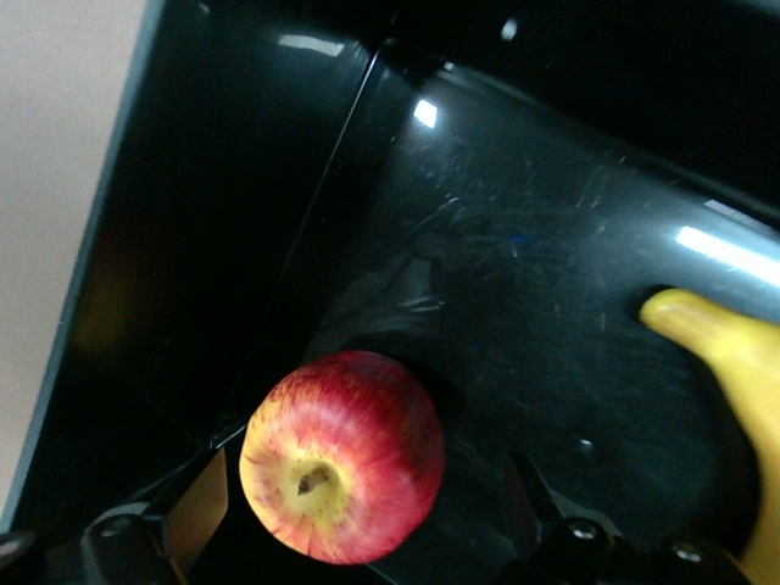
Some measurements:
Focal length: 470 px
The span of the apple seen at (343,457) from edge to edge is 7.3 cm.
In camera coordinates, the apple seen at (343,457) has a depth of 14.8 cm.
